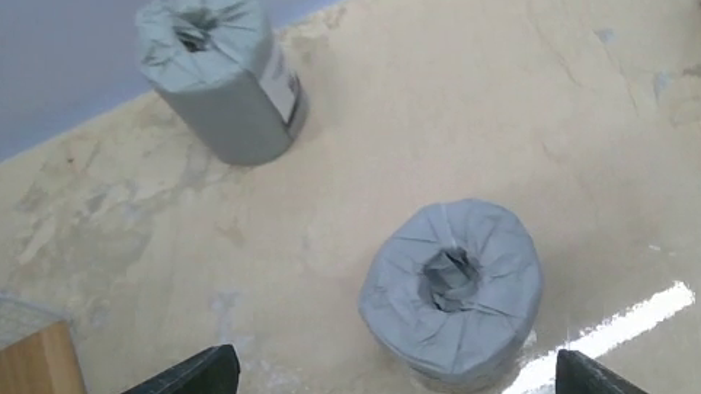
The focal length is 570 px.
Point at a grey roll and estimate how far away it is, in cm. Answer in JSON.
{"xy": [210, 55], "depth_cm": 41.4}
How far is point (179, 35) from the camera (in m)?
0.42
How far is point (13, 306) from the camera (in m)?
0.49
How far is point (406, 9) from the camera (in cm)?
55.8
